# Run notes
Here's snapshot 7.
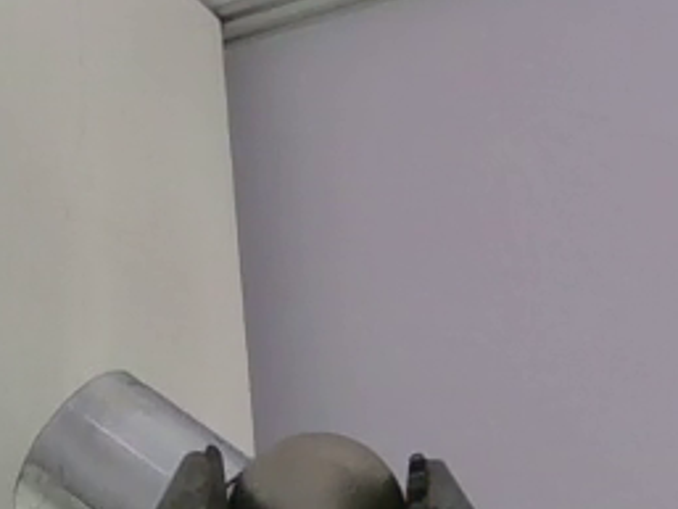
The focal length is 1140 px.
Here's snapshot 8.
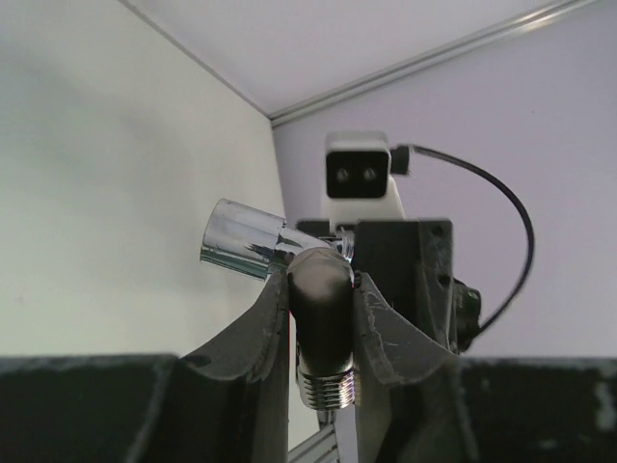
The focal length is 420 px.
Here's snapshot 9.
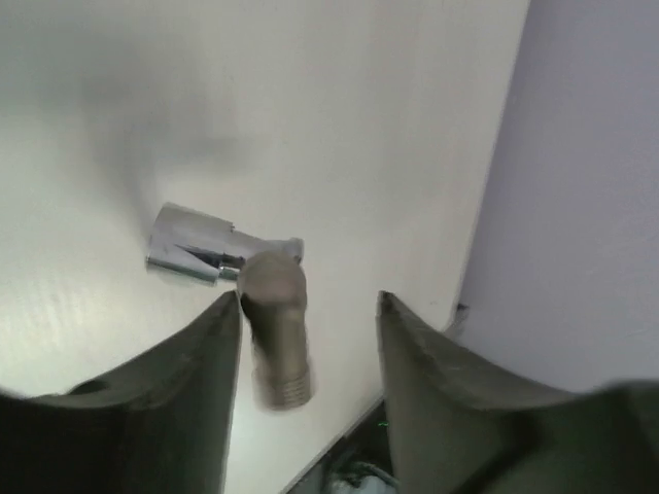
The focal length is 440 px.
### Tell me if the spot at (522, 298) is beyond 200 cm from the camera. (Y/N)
N

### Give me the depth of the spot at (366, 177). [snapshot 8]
27.4 cm

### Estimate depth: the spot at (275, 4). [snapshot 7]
106.6 cm

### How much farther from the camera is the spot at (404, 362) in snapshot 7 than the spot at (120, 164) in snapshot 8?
40.9 cm

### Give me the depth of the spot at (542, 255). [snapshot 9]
68.6 cm

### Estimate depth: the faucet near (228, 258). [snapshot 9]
17.3 cm

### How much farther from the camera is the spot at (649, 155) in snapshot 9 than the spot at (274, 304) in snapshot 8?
46.4 cm

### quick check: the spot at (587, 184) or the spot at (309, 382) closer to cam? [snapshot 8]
the spot at (309, 382)

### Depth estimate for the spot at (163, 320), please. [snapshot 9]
23.5 cm

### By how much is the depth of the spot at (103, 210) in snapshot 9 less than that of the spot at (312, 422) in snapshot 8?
63.6 cm

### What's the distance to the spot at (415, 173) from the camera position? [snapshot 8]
90.3 cm

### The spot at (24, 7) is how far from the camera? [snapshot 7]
74.3 cm

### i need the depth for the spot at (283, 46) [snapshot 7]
107.4 cm

